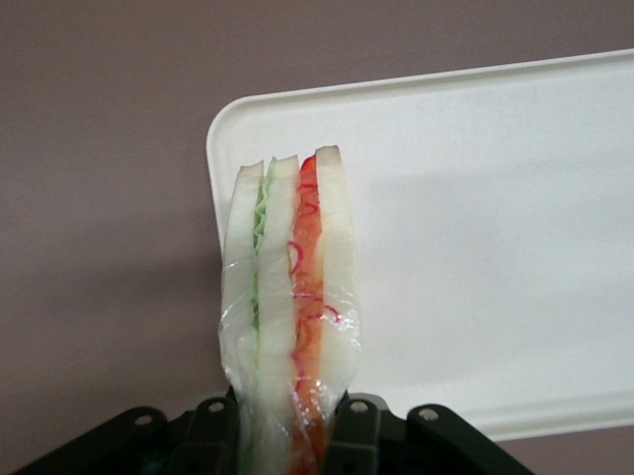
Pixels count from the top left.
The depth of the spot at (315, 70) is 11 inches.
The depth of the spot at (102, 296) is 12 inches.
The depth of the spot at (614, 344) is 12 inches.
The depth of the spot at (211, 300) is 12 inches.
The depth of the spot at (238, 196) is 7 inches.
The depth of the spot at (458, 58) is 11 inches.
